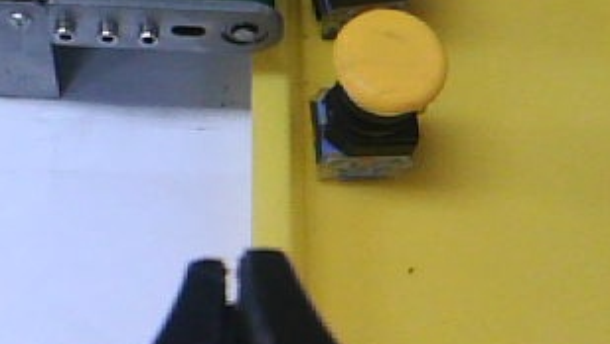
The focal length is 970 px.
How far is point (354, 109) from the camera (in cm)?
33.1
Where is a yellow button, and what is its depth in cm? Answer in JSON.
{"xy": [387, 58], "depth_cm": 31.6}
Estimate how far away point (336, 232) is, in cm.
36.4
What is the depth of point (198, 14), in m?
0.331
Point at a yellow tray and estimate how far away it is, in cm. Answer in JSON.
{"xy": [603, 297], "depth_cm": 35.8}
